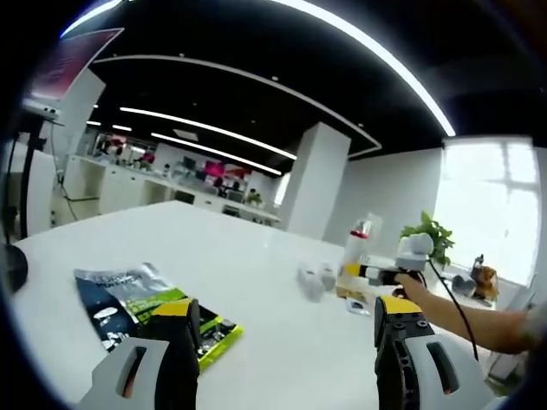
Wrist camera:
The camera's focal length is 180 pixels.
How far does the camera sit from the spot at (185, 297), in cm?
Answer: approx. 17.0 centimeters
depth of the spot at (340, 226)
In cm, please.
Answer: approx. 376.2 centimeters
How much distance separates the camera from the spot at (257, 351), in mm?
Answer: approx. 126 millimeters
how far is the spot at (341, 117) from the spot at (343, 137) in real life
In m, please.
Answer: approx. 0.533 meters
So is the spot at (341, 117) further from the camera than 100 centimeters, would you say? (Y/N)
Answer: Y
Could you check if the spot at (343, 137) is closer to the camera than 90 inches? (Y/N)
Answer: N
